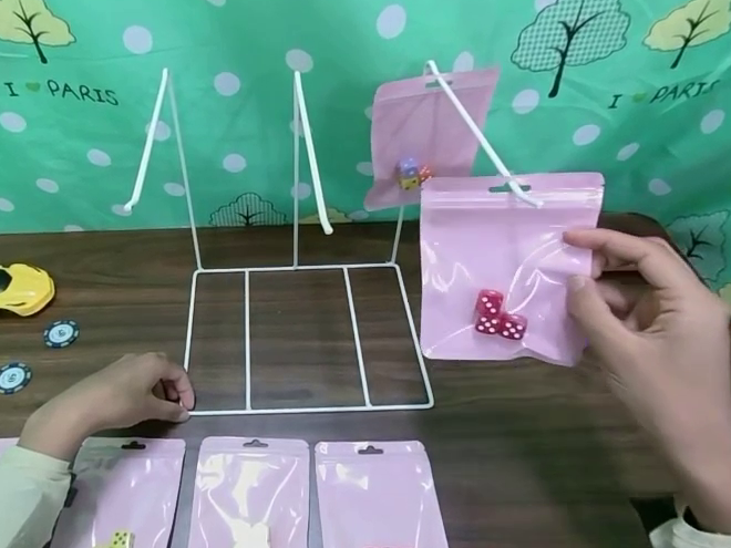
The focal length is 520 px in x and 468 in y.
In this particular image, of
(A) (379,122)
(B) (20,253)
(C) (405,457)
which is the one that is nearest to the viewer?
(A) (379,122)

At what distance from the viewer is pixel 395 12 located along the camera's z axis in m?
0.430

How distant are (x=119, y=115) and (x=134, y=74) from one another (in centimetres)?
5.6

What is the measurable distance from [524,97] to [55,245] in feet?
1.965

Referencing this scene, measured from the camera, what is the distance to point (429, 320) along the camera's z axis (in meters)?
0.382

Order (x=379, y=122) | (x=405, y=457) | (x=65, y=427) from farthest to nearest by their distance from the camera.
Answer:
(x=405, y=457) → (x=379, y=122) → (x=65, y=427)

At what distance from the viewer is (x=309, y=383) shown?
1.781ft

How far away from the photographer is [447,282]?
375mm

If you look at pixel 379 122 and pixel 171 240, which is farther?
pixel 171 240

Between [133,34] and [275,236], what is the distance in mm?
327

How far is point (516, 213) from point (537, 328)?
8.9 centimetres

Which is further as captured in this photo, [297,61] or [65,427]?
[297,61]

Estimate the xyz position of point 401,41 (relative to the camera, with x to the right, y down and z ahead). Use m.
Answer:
(0.028, -0.215, 0.446)

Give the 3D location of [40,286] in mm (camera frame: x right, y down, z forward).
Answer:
(-386, 16, 558)

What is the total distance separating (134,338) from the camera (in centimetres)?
55.1

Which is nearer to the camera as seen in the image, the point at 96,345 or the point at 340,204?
the point at 96,345

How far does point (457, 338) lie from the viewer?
15.06 inches

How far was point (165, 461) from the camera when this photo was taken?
1.513 feet

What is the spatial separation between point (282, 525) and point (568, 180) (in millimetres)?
371

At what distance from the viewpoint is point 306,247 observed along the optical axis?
0.708 metres

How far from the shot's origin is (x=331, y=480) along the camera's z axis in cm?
47.2

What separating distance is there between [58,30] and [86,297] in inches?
12.78

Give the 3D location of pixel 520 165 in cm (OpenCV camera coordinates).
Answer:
(16.8, -13.5, 62.3)
